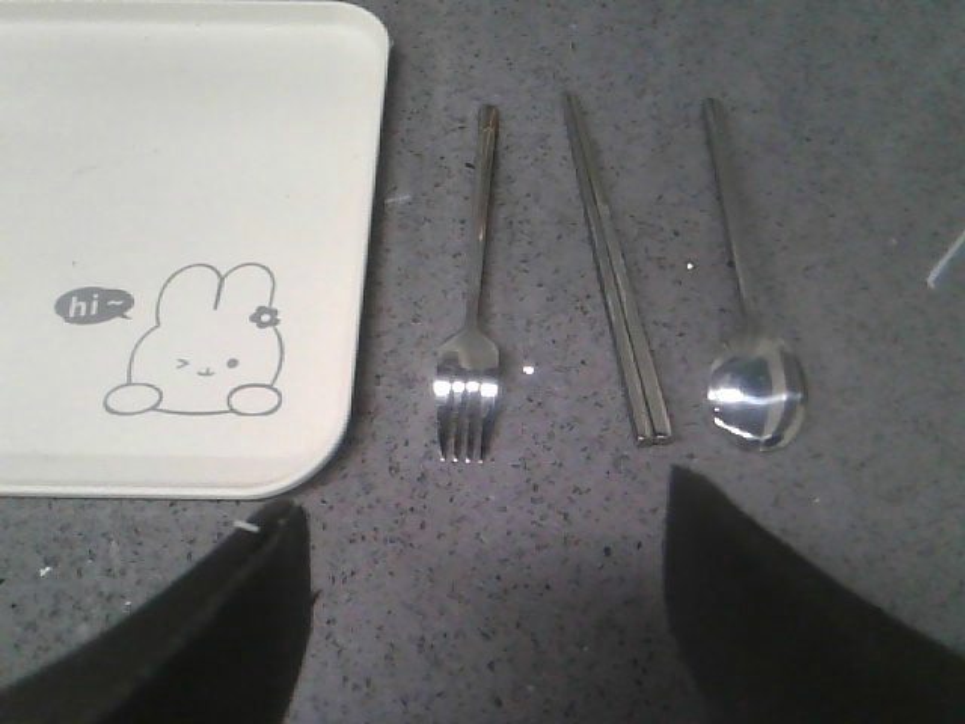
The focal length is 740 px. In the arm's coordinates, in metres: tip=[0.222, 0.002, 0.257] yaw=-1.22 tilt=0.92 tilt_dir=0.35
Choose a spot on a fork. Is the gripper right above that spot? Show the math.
Fork: at (468, 358)
Where the gripper would land: (500, 685)
Gap right in the image ~ -0.009 m
Gap up in the image ~ 0.119 m
Image right, in the arm's axes = (cos(yaw), sin(yaw)) = (cos(-1.22), sin(-1.22)) = (0.344, -0.939)
Image up, in the arm's axes = (-sin(yaw), cos(yaw)) = (0.939, 0.344)
Move = gap right * image right + gap up * image up = -0.009 * (0.344, -0.939) + 0.119 * (0.939, 0.344) = (0.109, 0.049) m
New position = tip + move = (0.222, 0.002) + (0.109, 0.049) = (0.331, 0.051) m
Distance to move = sqrt(0.109**2 + 0.049**2) = 0.120 m
Lined up (within 0.02 m)? 0.120 >= 0.02, so no
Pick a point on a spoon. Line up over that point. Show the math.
Spoon: at (756, 388)
Where the gripper would land: (500, 685)
Gap right in the image ~ 0.103 m
Gap up in the image ~ 0.104 m
Image right, in the arm's axes = (cos(yaw), sin(yaw)) = (cos(-1.22), sin(-1.22)) = (0.344, -0.939)
Image up, in the arm's axes = (-sin(yaw), cos(yaw)) = (0.939, 0.344)
Move = gap right * image right + gap up * image up = 0.103 * (0.344, -0.939) + 0.104 * (0.939, 0.344) = (0.133, -0.061) m
New position = tip + move = (0.222, 0.002) + (0.133, -0.061) = (0.355, -0.059) m
Distance to move = sqrt(0.133**2 + (-0.061)**2) = 0.146 m
Lined up already (within 0.02 m)? 0.146 >= 0.02, so no
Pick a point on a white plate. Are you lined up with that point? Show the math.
White plate: at (189, 144)
Where the gripper would land: (500, 685)
Gap right in the image ~ -0.140 m
Gap up in the image ~ 0.237 m
Image right, in the arm's axes = (cos(yaw), sin(yaw)) = (cos(-1.22), sin(-1.22)) = (0.344, -0.939)
Image up, in the arm's axes = (-sin(yaw), cos(yaw)) = (0.939, 0.344)
Move = gap right * image right + gap up * image up = -0.140 * (0.344, -0.939) + 0.237 * (0.939, 0.344) = (0.174, 0.213) m
New position = tip + move = (0.222, 0.002) + (0.174, 0.213) = (0.396, 0.215) m
Distance to move = sqrt(0.174**2 + 0.213**2) = 0.275 m
Lined up (within 0.02 m)? 0.275 >= 0.02, so no
